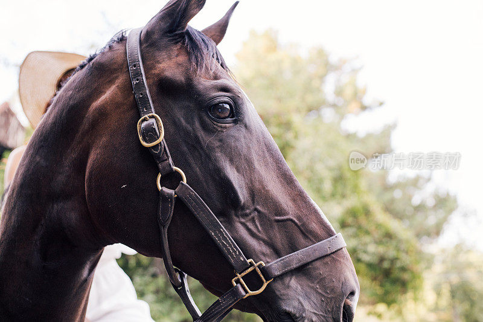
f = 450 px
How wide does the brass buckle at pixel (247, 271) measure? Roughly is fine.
About 5 cm.

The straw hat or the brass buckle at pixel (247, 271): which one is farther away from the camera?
The straw hat is further away.

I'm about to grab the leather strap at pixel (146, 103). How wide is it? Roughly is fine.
Around 2 cm, I'd say.

